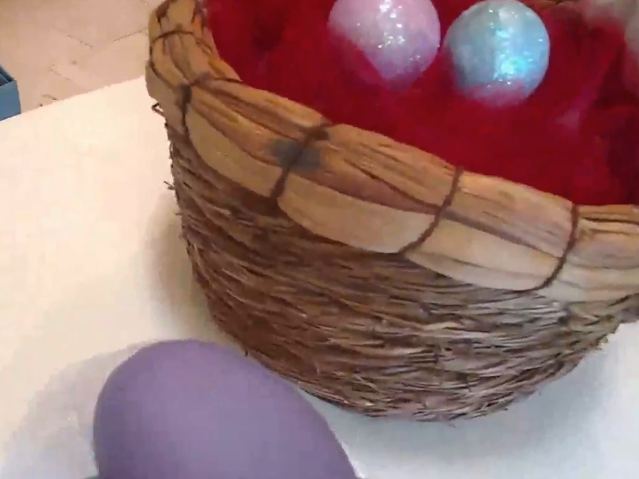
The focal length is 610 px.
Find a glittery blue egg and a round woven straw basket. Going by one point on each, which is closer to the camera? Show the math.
Glittery blue egg: pixel (497, 46), depth ≈ 21.0 cm
Round woven straw basket: pixel (402, 283), depth ≈ 18.3 cm
Compare the depths: 18.3 < 21.0
Closer to the camera: round woven straw basket
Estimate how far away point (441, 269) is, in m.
0.168
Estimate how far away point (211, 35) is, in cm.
22.6
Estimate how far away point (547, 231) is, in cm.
15.8
